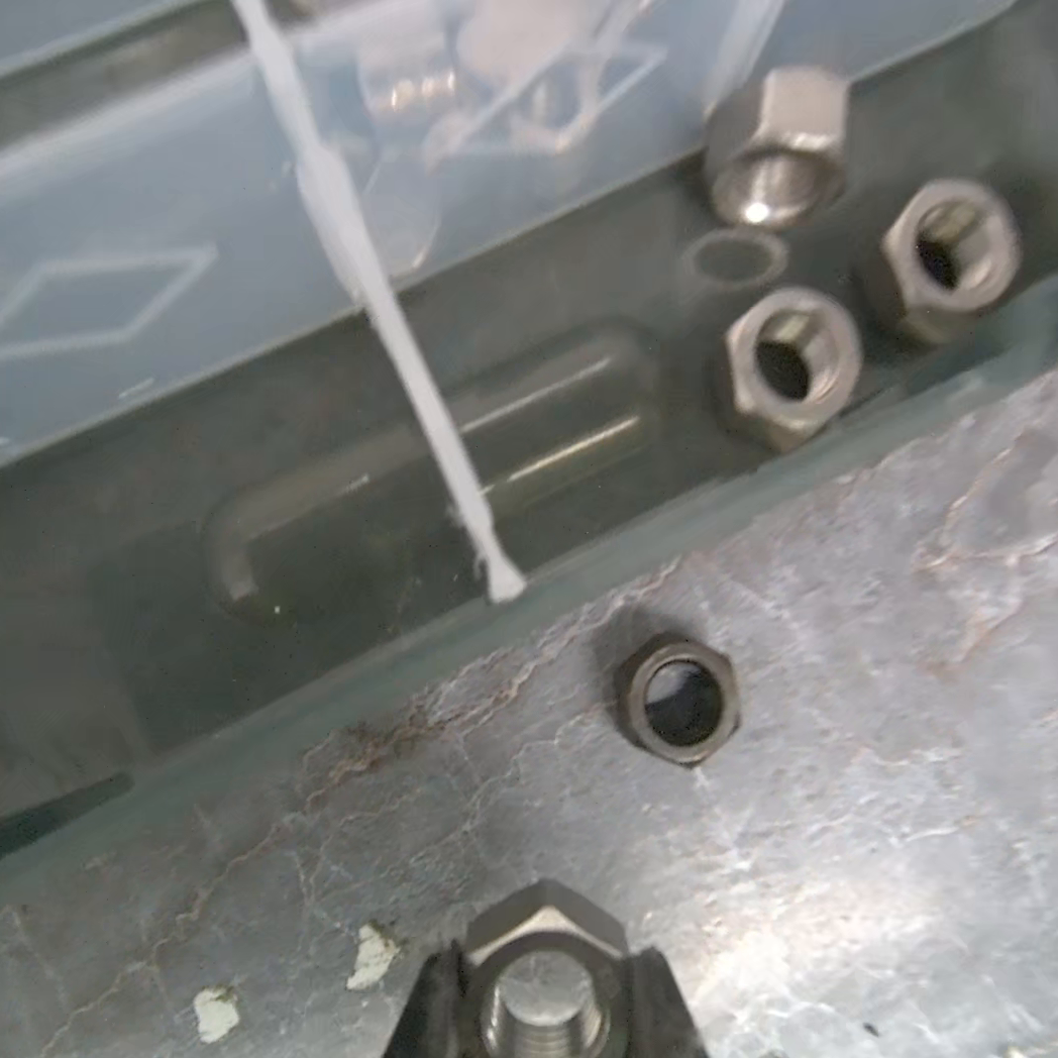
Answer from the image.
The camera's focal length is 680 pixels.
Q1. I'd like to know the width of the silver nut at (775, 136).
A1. Approx. 2.3 cm

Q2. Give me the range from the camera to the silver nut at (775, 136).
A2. Approx. 11.4 cm

